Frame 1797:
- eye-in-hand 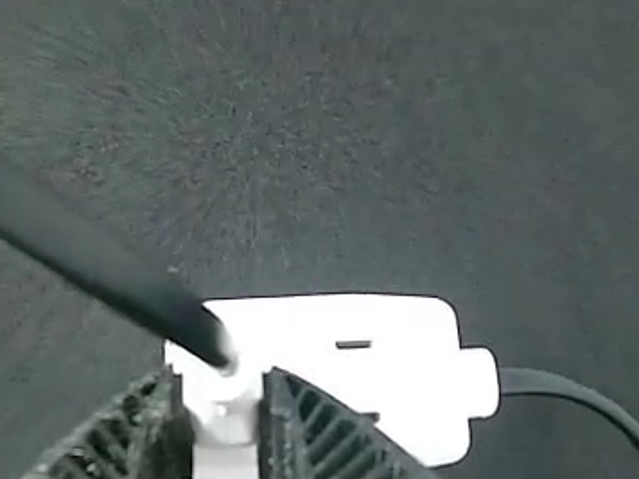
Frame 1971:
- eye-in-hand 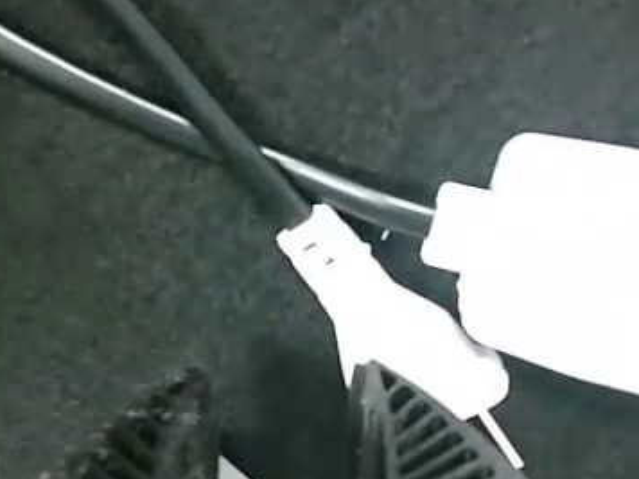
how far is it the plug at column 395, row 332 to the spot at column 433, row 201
20 mm.
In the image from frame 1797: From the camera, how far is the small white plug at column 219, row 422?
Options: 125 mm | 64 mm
125 mm
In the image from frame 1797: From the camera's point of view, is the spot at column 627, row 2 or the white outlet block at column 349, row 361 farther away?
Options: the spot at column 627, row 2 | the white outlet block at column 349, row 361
the spot at column 627, row 2
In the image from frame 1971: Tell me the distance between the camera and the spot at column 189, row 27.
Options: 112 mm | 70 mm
112 mm
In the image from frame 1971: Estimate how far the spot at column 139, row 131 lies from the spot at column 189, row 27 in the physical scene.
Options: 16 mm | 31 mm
16 mm
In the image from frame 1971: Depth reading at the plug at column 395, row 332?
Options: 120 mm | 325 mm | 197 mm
120 mm
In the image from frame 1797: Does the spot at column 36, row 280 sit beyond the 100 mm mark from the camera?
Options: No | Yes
Yes
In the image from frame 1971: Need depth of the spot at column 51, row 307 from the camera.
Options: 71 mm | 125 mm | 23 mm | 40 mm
125 mm
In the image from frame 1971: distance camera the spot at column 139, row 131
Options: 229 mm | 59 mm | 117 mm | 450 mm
117 mm
